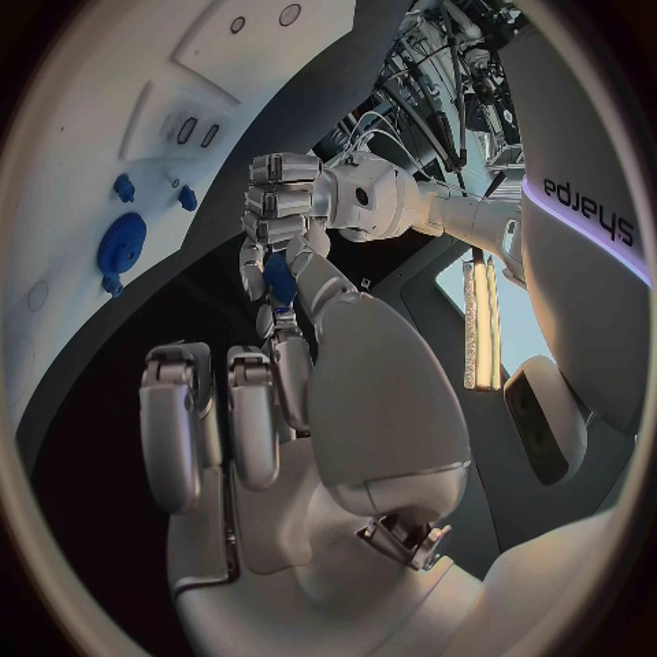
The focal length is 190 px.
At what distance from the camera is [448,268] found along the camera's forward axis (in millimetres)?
2029

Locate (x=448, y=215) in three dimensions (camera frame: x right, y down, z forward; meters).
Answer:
(0.304, -0.221, 0.353)

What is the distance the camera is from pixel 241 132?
0.178m

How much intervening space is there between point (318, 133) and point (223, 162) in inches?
13.79

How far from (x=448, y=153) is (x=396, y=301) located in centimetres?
221.6

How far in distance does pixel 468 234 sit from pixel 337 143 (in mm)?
1537

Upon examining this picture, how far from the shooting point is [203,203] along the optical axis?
242mm

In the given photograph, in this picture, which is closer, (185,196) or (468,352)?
(185,196)

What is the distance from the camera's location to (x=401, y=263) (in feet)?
9.510

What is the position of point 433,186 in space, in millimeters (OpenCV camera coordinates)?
(271, -280, 353)

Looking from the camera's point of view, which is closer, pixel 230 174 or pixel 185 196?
pixel 185 196

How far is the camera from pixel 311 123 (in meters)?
0.326

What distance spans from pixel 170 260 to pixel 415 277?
280.3 cm

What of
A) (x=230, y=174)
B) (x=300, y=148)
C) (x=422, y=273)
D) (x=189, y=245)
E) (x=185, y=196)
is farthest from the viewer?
(x=422, y=273)

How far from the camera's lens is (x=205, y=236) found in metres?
0.355

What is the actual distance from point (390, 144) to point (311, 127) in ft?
3.493

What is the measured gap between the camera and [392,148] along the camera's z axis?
1018mm

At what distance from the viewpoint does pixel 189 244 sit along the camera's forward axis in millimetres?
302

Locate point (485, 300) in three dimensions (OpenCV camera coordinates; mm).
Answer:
(536, -76, 465)

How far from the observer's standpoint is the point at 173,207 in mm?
173

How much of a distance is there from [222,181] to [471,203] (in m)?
0.514

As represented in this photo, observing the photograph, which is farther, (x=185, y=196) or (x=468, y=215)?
(x=468, y=215)

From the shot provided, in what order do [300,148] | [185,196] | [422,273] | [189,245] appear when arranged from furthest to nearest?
1. [422,273]
2. [300,148]
3. [189,245]
4. [185,196]
